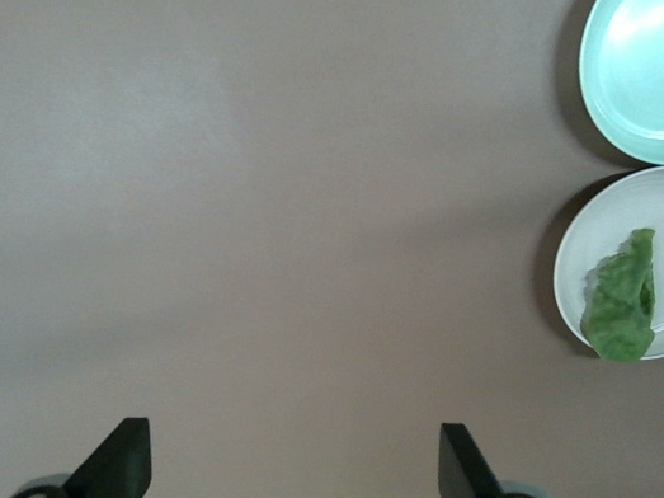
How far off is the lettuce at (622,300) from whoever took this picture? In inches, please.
18.7
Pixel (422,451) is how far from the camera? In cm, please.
56.1
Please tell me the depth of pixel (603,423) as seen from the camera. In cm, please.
55.2
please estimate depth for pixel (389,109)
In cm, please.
46.4
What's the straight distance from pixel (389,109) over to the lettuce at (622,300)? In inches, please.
11.4
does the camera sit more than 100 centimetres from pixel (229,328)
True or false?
false
